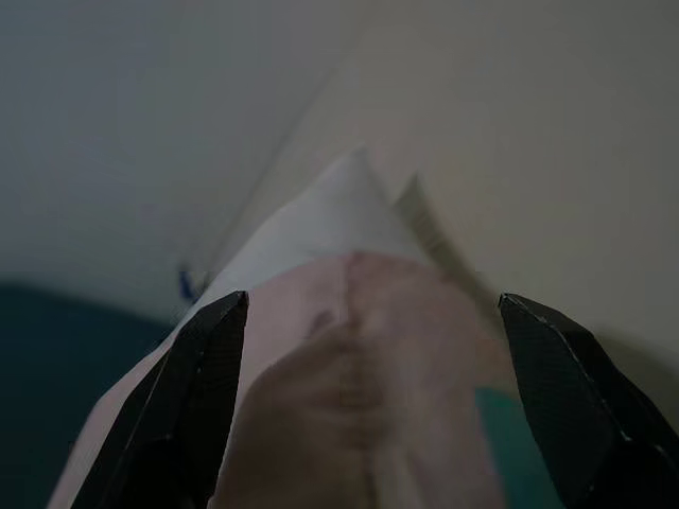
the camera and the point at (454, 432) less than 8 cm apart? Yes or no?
No.
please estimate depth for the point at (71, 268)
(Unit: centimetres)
Approximately 99.5 cm.
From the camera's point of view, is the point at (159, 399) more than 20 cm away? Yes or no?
No.
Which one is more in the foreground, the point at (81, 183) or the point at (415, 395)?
The point at (415, 395).
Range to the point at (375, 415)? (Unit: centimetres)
Approximately 10.5 cm.
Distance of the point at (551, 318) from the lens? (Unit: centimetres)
Approximately 9.0 cm.
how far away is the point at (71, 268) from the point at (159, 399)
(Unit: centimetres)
Approximately 109.7 cm.
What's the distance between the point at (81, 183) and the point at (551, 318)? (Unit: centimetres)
Approximately 97.9 cm.
